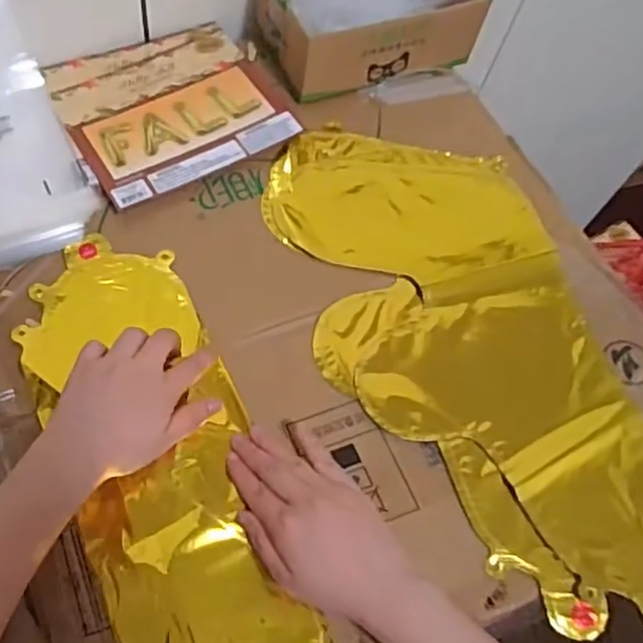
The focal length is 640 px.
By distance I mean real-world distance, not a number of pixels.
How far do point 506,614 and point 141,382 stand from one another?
0.292 m

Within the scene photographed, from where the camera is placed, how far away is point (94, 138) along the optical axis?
0.569m

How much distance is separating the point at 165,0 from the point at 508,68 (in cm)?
121.9

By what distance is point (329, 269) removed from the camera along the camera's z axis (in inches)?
21.82

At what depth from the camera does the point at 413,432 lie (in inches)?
19.40

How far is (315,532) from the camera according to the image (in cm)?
40.1

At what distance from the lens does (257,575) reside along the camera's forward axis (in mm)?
424

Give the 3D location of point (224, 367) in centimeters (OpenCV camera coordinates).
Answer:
(-7.9, 3.7, 49.1)

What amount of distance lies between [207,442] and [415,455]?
0.153 metres

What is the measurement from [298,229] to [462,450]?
22.7 centimetres

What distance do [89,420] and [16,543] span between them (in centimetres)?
9.2

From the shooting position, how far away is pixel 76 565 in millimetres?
403

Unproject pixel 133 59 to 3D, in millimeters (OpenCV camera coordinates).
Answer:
(-194, -263, 635)

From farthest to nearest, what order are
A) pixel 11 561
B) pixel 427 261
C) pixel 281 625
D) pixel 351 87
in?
pixel 351 87, pixel 427 261, pixel 281 625, pixel 11 561

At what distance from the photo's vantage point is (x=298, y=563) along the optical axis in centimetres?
39.8

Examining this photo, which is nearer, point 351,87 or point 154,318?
point 154,318

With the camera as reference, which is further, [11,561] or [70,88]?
[70,88]

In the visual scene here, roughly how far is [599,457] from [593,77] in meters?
1.211

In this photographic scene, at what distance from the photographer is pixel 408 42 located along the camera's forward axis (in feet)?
2.082

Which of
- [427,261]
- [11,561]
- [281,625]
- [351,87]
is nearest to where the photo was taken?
[11,561]

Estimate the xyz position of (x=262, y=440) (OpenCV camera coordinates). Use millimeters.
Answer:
(-46, 87, 458)

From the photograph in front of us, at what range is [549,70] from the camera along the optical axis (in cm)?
159.1

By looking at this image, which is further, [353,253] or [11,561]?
[353,253]
